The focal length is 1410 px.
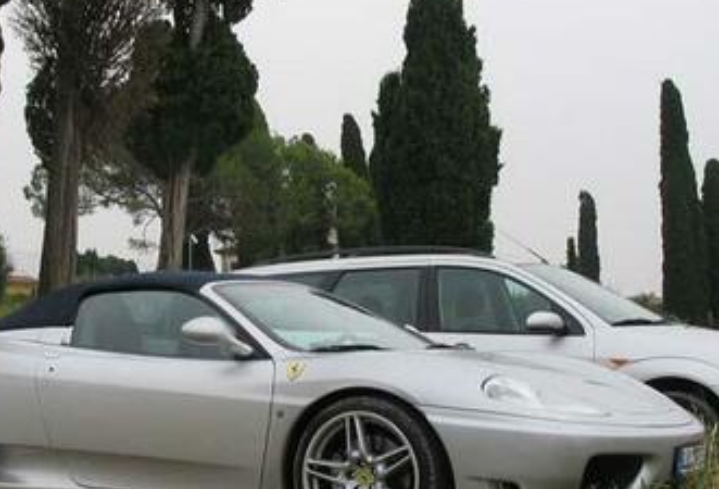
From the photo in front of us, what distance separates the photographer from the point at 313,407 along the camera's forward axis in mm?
6238

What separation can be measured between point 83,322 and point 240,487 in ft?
4.60

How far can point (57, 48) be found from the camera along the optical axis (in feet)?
81.9

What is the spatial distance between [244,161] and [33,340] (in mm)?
58761

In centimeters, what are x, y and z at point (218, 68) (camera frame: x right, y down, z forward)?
(-266, -332, 2655)

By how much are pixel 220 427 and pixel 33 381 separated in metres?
1.13

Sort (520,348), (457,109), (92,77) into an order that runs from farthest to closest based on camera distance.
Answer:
(457,109)
(92,77)
(520,348)

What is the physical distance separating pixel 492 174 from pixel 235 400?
30.3 metres

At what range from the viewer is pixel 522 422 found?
5919mm

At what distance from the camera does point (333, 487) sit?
6109 millimetres

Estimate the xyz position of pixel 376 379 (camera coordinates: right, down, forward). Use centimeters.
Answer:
(7, 58, 613)

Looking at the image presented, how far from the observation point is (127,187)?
64.9 m

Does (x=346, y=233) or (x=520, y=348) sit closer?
(x=520, y=348)

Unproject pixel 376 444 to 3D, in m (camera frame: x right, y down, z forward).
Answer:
(0.07, 0.86, 6.08)

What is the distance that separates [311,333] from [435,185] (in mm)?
28430

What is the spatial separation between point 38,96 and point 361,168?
43.4 metres

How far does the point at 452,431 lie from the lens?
5.92 m

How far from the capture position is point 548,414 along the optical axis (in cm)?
603

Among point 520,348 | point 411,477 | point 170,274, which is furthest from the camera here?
point 520,348

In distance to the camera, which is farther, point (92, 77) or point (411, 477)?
point (92, 77)

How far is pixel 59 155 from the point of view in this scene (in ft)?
82.4

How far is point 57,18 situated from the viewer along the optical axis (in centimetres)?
2474

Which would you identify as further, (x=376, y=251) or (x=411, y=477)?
(x=376, y=251)
